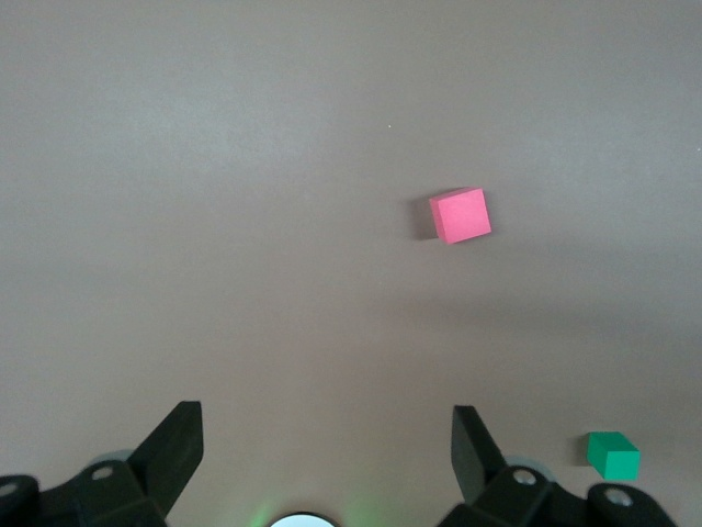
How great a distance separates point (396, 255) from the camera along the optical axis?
622 mm

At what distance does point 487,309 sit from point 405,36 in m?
0.399

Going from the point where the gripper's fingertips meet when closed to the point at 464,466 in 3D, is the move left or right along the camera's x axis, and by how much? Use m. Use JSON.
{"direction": "right", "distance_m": 0.046}

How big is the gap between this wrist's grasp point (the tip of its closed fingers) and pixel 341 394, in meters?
0.522

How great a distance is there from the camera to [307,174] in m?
0.598

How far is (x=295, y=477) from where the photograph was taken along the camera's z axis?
2.294 feet

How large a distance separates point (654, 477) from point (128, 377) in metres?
0.869

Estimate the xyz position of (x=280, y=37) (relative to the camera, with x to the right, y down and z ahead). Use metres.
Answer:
(-0.099, -0.306, 0.561)

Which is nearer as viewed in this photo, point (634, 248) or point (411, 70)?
point (411, 70)

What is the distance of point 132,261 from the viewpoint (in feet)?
2.048

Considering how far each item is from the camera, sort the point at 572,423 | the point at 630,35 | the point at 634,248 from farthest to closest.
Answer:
the point at 572,423 > the point at 634,248 > the point at 630,35

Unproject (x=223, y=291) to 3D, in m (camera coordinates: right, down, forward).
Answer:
(-0.196, 0.035, 0.634)

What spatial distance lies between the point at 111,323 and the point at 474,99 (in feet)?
2.046

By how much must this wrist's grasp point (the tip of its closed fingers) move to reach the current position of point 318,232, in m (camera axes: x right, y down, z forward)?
(-0.041, -0.114, 0.451)

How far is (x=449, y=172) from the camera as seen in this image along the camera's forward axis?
59.8 centimetres

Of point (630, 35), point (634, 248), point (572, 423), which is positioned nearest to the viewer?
point (630, 35)

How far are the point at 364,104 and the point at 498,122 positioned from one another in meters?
0.186

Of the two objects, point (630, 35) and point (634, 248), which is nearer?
point (630, 35)

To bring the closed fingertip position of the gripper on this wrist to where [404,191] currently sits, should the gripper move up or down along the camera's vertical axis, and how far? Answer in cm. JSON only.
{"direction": "up", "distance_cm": 17.1}

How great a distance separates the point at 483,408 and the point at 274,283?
1.254ft

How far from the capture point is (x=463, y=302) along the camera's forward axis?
63.7 cm

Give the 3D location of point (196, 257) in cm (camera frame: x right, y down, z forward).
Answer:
(-23.1, -1.6, 62.3)

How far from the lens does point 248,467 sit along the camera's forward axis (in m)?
0.695

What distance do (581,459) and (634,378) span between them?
0.159 metres

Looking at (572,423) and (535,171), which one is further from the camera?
(572,423)

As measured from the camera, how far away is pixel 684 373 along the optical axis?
2.169ft

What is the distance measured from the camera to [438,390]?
2.186ft
